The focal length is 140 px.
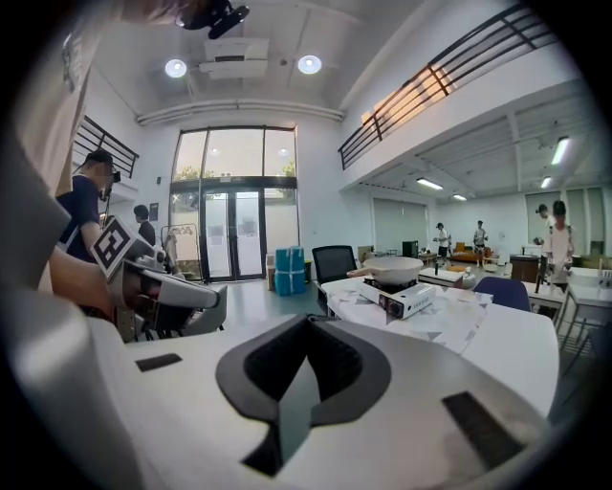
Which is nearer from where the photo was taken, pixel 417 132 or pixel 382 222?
pixel 417 132

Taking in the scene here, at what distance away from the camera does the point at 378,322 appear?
0.496 metres

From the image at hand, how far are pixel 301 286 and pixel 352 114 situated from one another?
4745 mm

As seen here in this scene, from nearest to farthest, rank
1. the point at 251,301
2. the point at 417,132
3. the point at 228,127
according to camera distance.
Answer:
the point at 417,132 → the point at 251,301 → the point at 228,127

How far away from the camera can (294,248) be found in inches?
104.01

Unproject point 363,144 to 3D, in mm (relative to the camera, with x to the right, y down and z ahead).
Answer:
(1375, -2358, 2947)

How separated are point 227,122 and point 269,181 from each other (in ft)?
7.380

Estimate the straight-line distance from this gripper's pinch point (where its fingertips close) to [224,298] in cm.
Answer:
105.0

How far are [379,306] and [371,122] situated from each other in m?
3.789

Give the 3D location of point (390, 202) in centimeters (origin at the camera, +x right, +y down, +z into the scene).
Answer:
(291.3, -137.7, 450.6)

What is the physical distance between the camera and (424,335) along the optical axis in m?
0.359

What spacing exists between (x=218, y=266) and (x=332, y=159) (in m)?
4.377

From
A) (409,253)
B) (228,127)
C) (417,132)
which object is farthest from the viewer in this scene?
(409,253)

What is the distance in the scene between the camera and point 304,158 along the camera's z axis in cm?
369.2

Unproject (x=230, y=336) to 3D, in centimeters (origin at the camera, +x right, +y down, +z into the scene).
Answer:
(-4.0, 5.0, 6.3)

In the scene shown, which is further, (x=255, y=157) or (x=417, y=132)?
(x=255, y=157)

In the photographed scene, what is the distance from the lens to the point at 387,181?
379.8 centimetres

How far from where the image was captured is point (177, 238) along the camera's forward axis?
3.034 metres

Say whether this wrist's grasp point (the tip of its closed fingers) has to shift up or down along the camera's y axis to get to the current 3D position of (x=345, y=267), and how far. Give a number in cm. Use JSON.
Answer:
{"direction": "down", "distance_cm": 22.8}

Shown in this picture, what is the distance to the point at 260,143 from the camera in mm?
3590

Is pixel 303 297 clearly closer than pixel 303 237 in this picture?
Yes

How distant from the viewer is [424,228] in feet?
16.076

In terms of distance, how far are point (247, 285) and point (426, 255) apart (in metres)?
5.878

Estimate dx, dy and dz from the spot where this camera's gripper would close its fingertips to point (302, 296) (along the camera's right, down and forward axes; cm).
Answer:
(-6.7, 94.2, 244.7)

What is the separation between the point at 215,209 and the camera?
3.373m

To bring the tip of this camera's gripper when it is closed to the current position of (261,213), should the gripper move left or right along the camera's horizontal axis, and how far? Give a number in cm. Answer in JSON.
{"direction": "left", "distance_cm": 118.6}

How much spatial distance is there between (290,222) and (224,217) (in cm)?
176.4
